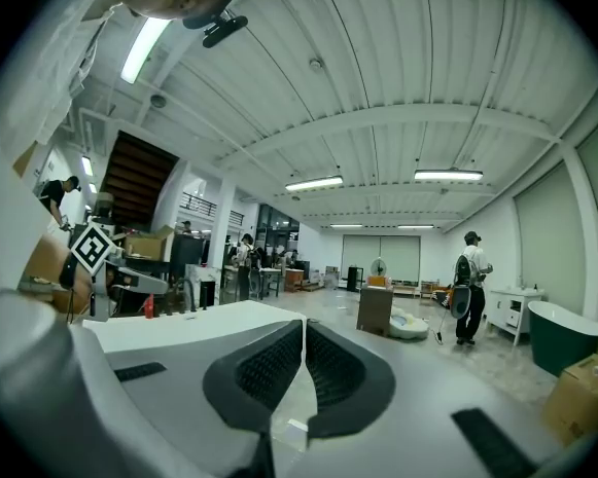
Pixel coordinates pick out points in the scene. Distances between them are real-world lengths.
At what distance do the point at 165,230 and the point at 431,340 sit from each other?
179.70 inches

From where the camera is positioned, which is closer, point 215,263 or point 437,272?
point 215,263

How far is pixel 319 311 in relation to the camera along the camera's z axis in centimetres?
328.0

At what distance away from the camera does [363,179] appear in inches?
119.70

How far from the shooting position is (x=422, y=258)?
4.70 meters

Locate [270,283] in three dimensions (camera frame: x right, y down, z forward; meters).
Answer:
(-0.851, 1.296, 4.427)

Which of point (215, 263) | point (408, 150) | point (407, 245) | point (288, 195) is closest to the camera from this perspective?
point (408, 150)

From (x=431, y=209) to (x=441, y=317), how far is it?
3060mm

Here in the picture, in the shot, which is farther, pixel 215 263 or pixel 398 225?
pixel 398 225

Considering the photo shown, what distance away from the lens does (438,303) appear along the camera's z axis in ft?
12.91

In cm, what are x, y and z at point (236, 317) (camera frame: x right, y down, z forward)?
(-50.9, 62.4, 112.6)

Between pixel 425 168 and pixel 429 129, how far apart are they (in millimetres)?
953

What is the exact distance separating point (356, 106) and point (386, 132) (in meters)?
0.61

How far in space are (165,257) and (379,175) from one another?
13.748 feet

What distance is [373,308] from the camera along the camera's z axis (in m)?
2.00

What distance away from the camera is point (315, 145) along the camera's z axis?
227.8cm

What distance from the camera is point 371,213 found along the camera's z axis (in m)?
4.89

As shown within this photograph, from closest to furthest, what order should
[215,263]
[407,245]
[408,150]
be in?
[408,150] < [215,263] < [407,245]

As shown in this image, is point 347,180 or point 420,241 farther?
point 420,241

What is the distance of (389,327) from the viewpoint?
73.72 inches

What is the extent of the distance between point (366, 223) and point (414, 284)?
2.97 meters

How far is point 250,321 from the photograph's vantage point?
1088 mm

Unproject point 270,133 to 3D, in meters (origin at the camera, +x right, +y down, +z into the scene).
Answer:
(-0.450, -1.610, 2.097)
